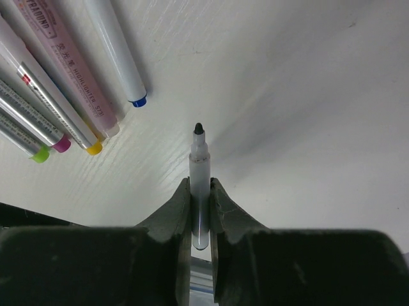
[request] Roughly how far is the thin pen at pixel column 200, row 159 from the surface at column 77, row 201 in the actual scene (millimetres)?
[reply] I'd say 149 mm.
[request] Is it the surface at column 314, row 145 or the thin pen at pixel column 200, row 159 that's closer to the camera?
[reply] That would be the thin pen at pixel column 200, row 159.
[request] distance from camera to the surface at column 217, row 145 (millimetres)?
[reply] Estimated at 149 mm.
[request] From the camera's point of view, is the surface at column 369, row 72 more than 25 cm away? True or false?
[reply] False
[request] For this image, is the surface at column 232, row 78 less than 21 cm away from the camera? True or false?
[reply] True
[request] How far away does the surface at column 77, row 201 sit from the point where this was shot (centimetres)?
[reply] 20.2 cm, roughly.
